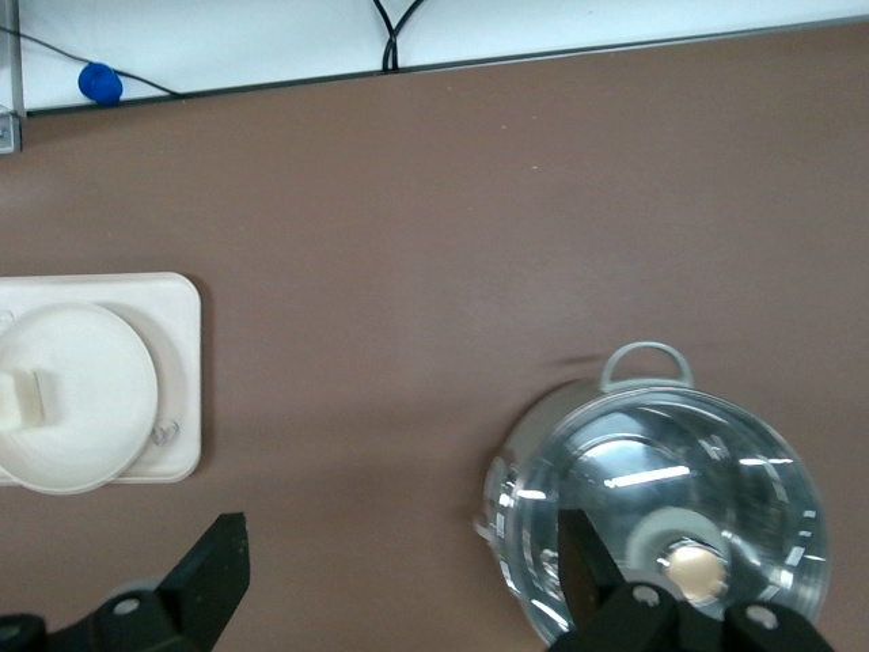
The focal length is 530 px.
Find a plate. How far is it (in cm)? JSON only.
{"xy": [106, 409], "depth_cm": 56.2}
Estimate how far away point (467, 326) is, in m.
0.55
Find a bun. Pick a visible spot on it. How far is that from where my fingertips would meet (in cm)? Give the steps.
Where the fingertips would meet: pixel (403, 519), depth: about 16.4 cm
Bun: pixel (29, 398), depth: about 56.4 cm
Forward = object depth - fingertip depth = 56.4 - 16.4 = 40.0 cm
Right of the fingertips: about -43.2 cm
Down from the fingertips: about 1.7 cm
Distance = sqrt(forward^2 + right^2 + down^2) = sqrt(40.0^2 + (-43.2)^2 + 1.7^2) = 58.9 cm
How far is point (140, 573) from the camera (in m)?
0.56
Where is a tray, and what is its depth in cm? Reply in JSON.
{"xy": [183, 340], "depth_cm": 56.5}
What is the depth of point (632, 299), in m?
0.55
